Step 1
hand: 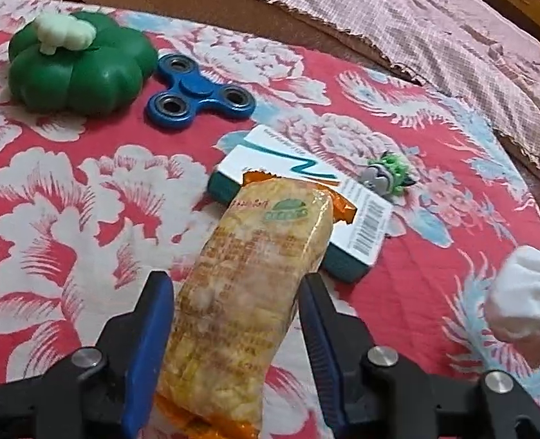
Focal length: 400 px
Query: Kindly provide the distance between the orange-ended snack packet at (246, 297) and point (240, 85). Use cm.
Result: 19.0 cm
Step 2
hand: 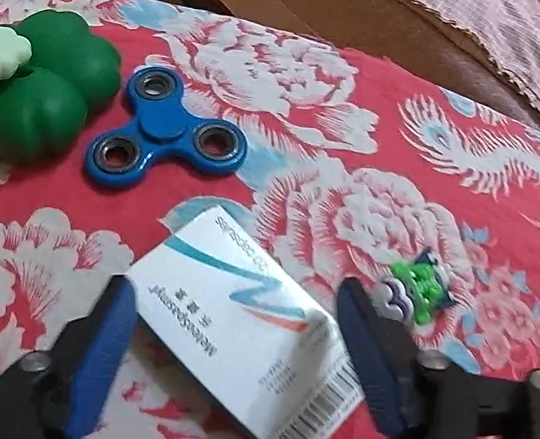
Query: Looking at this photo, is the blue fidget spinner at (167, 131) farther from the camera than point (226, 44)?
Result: no
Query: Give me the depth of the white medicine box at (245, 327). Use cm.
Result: 12.5 cm
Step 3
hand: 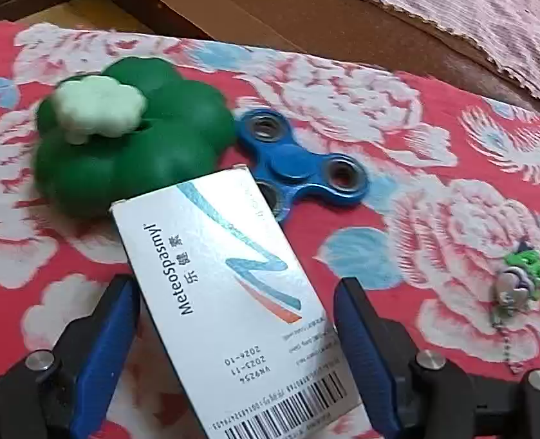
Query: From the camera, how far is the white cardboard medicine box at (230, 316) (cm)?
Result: 10.9 cm
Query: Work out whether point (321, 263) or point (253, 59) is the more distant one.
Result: point (253, 59)
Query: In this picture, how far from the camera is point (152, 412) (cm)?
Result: 12.0 cm
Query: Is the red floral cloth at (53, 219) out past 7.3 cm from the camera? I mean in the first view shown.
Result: yes
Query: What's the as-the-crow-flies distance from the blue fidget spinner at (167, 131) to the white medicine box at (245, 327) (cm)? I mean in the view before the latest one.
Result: 9.2 cm
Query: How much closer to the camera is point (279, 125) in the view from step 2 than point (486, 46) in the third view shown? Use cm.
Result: 33.8 cm
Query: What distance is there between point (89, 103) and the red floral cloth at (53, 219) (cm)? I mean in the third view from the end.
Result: 6.9 cm
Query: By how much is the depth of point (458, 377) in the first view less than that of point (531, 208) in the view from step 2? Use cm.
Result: 4.0 cm
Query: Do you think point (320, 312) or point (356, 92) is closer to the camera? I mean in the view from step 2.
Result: point (320, 312)
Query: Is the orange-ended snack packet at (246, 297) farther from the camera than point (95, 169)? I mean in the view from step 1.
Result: no
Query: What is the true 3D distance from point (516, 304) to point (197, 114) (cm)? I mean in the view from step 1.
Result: 20.2 cm
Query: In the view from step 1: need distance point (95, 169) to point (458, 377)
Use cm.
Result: 21.5 cm
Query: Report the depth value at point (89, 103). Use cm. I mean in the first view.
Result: 18.7 cm
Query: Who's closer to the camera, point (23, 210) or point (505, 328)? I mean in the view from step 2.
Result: point (23, 210)
